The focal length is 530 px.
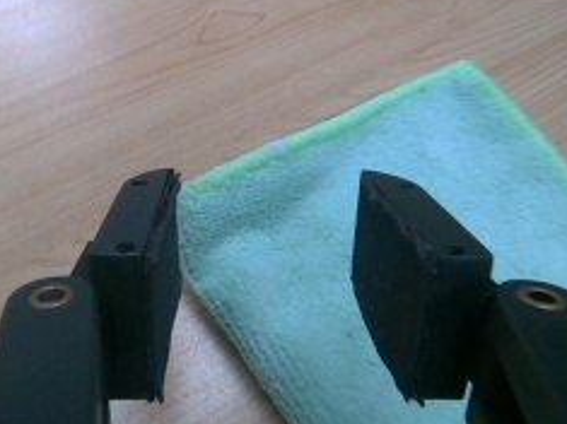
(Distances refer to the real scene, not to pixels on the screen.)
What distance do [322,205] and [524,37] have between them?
140 millimetres

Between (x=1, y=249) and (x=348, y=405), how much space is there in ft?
0.332

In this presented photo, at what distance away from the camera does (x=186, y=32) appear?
0.647 feet

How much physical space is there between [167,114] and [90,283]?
0.366 feet

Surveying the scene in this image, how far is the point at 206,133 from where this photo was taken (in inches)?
6.82

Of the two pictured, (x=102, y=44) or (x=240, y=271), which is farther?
(x=102, y=44)

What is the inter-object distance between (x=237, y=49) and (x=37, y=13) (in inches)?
3.02

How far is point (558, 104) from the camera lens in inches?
8.27

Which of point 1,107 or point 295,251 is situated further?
point 1,107

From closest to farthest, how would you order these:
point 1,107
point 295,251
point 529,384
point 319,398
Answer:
1. point 529,384
2. point 319,398
3. point 295,251
4. point 1,107

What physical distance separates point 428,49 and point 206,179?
12.6 cm

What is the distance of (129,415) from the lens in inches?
4.85

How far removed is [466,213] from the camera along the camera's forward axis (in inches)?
6.52

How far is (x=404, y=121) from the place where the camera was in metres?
0.173

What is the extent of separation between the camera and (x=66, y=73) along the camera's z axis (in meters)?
0.177

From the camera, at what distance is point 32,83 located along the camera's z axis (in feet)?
0.564

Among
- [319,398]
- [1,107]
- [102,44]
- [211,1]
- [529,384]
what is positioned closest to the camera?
[529,384]

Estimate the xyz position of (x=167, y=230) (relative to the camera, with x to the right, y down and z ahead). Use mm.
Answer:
(-19, 3, 86)

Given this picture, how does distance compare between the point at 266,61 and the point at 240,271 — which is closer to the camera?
the point at 240,271

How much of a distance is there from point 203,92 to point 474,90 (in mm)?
92

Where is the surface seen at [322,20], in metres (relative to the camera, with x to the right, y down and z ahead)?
(0.015, -0.077, 0.214)

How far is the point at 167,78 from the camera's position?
18.3cm

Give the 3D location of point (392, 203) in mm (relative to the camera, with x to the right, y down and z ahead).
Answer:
(18, -1, 89)
